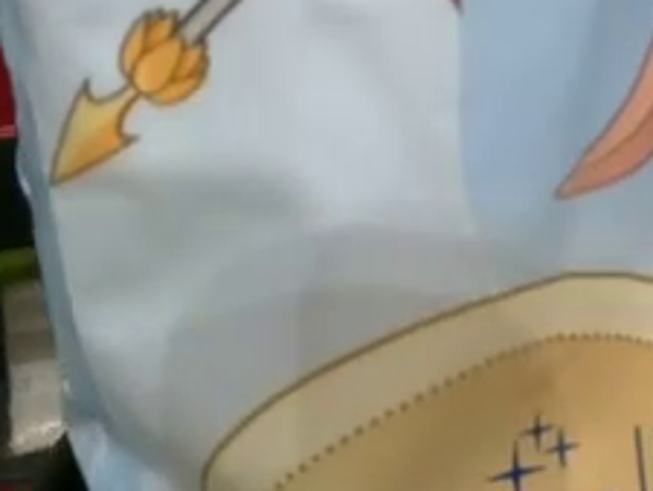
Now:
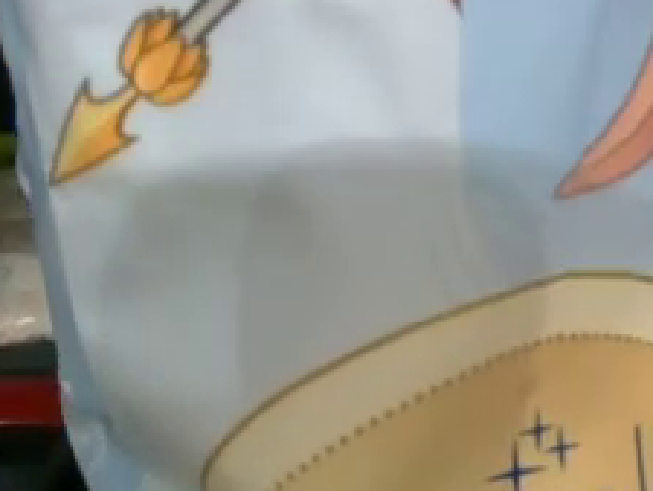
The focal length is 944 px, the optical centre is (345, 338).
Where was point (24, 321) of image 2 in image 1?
[48, 425]
